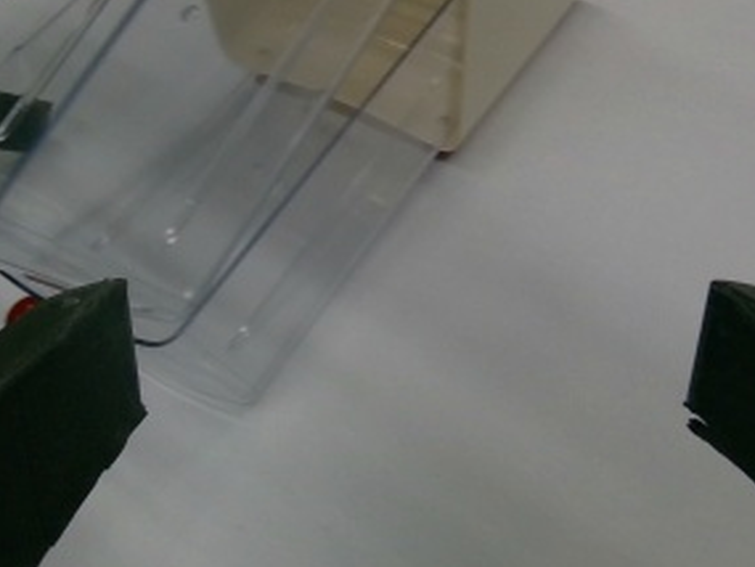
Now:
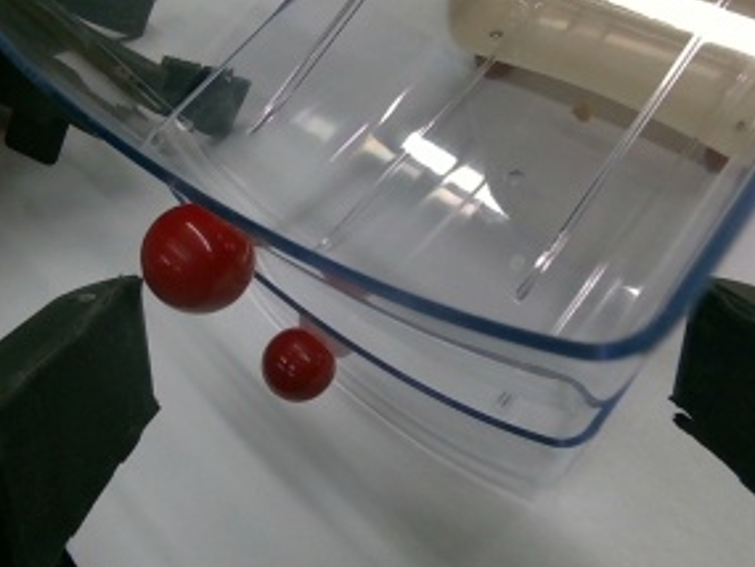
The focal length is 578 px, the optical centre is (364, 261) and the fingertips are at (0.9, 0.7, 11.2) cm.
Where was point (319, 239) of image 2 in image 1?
[99, 234]
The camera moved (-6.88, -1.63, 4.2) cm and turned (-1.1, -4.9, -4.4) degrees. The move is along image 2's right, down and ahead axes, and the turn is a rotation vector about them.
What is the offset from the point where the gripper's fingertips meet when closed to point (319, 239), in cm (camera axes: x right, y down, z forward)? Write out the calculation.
In image 1: (99, 234)
Lens distortion: small
Without the rotation = (99, 234) rotated by (1.1, 4.9, 4.4) degrees = (159, 206)
Shift in x = 159 − 319 = -160 px
Pixels from centre = 159 − 364 = -205 px
Depth = (focal length × move right − pixels from centre × move ahead) ÷ shift = (578 × (-6.88) − (-205) × 4.2) ÷ (-160) = (-3976.64 − (-861)) ÷ (-160) = -3115.64 ÷ (-160) = 19.5 cm
Right of the camera = (x − centre x) × depth ÷ focal length = (319 − 364) × 19.5 ÷ 578 = -1.5 cm
Down from the camera = (y − centre y) × depth ÷ focal length = (239 − 261) × 19.5 ÷ 578 = -0.7 cm
Offset = (right, down, depth) − fingertips = (-1.5, -0.7, 19.5) − (0.9, 0.7, 11.2) = (-2.4, -1.4, 8.3) cm
Would the fingertips close on that exact spot? no
